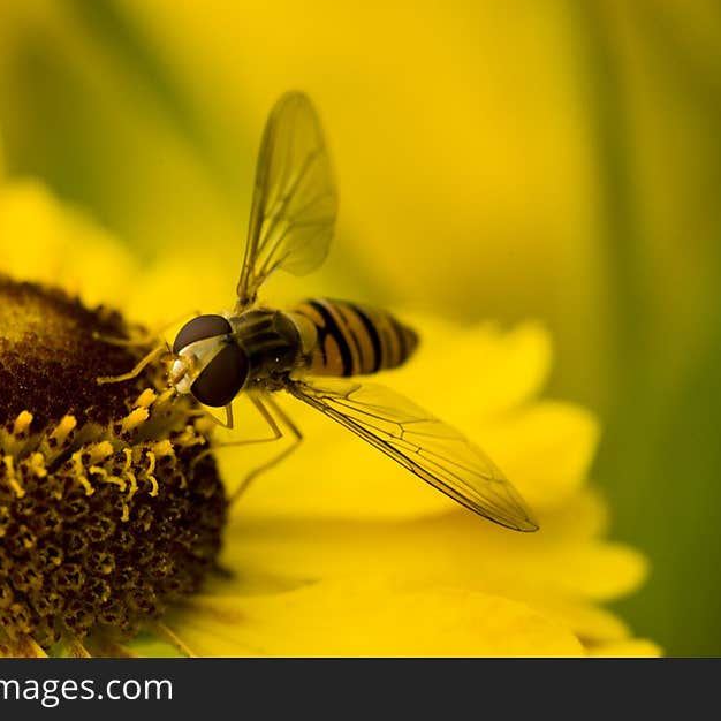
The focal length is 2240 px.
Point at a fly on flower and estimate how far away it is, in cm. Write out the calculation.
Pixel: (320, 334)
Opposite edges: (262, 141), (510, 528)
Size in pixels = sqrt((510 - 262)^2 + (528 - 141)^2) = 460 px
True size: about 1.5 cm
Depth = focal length * true size / size in pixels = 2240 * 1.5 / 460 = 7.3 cm
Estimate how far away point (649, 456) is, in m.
0.085
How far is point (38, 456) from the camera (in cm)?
6.5
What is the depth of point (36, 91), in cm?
9.9
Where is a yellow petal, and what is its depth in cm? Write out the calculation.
Pixel: (440, 554)
Opposite edges: (226, 540), (644, 564)
Size in pixels = sqrt((644 - 226)^2 + (564 - 540)^2) = 419 px
True size: about 1.4 cm
Depth = focal length * true size / size in pixels = 2240 * 1.4 / 419 = 7.5 cm
